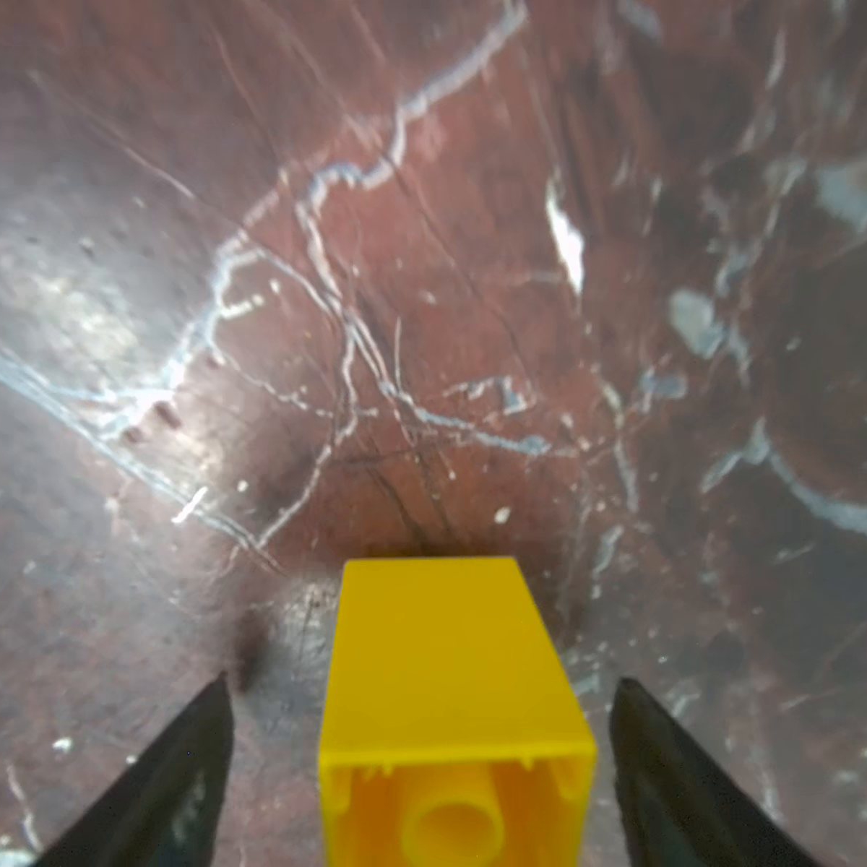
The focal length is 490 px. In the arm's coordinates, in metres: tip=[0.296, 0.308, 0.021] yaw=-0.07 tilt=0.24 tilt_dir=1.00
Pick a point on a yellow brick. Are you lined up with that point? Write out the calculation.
Yellow brick: pixel (449, 660)
Going straight down, the gripper lands at: (416, 669)
Offset right in the picture ≈ 0.001 m
Offset up in the picture ≈ 0.026 m
Picture right, in the arm's axes = (cos(yaw), sin(yaw)) = (cos(-0.07), sin(-0.07)) = (0.998, -0.070)
Picture up, in the arm's axes = (-sin(yaw), cos(yaw)) = (0.070, 0.998)
Move = offset right × picture right + offset up × picture up = 0.001 × (0.998, -0.070) + 0.026 × (0.070, 0.998) = (0.003, 0.026) m
Goal = tip + move = (0.296, 0.308) + (0.003, 0.026) = (0.299, 0.334) m
Distance to move = √(0.003² + 0.026²) = 0.026 m
Lined up (within 0.02 m)? 0.026 ≥ 0.02, so no
